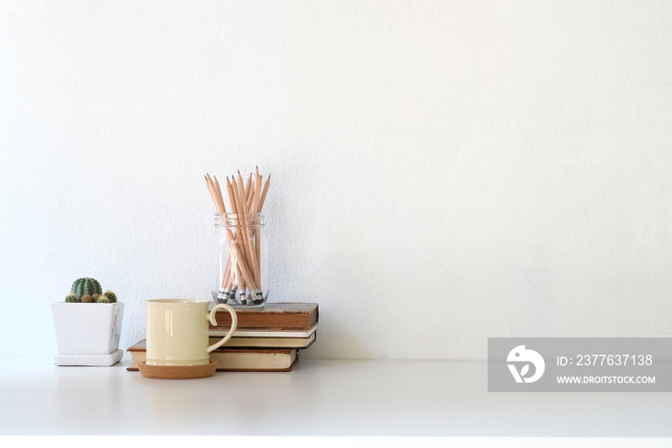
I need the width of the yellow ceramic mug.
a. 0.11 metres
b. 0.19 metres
a
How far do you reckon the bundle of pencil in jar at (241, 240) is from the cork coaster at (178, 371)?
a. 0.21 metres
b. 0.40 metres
a
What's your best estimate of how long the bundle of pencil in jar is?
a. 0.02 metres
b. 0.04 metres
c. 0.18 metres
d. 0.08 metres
c
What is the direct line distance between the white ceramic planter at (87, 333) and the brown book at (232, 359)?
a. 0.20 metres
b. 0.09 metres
a
